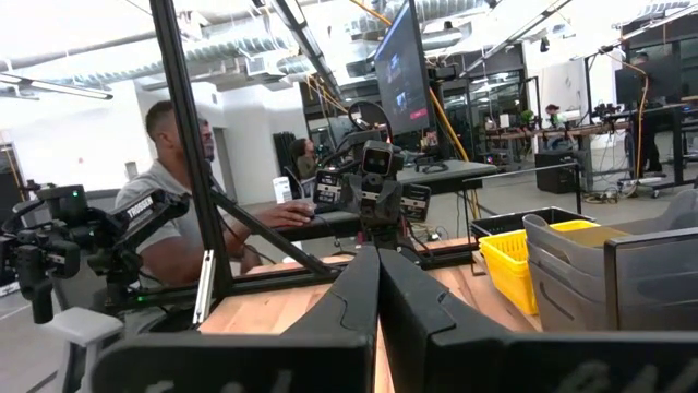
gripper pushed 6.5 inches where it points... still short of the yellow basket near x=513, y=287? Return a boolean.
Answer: true
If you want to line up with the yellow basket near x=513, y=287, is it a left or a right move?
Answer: right
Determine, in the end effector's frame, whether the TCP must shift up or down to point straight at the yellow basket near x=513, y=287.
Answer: down
